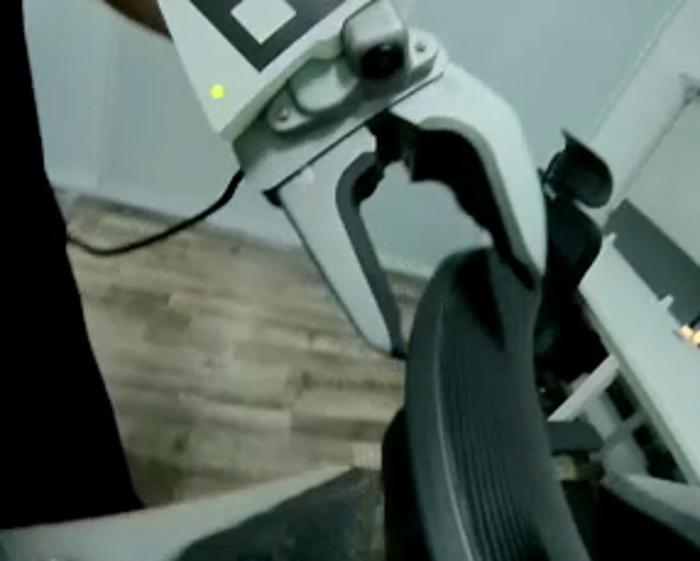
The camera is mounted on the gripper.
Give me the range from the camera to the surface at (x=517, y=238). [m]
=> 0.146
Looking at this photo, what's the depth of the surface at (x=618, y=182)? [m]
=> 1.772
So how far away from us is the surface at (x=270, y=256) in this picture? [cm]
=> 192.8
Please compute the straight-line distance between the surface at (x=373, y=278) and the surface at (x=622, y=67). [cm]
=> 213.8
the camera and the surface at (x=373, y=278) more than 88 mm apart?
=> yep
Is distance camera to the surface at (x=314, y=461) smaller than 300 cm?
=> yep
